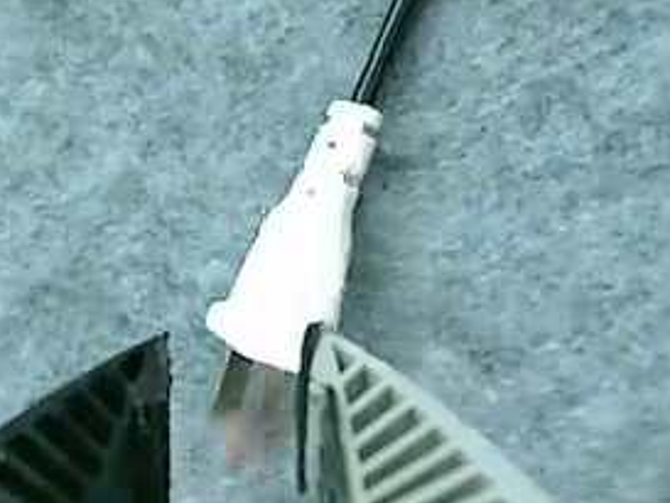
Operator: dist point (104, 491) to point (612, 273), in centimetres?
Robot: Around 8 centimetres.
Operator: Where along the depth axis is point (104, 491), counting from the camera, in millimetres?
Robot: About 105 millimetres.
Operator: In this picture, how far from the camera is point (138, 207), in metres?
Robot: The camera is 0.17 metres from point (138, 207).
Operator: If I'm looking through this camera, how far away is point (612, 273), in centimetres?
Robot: Somewhere near 16 centimetres.
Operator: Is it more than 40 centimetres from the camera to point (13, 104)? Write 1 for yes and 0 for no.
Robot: 0
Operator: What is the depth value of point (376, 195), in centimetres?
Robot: 16 centimetres from the camera.
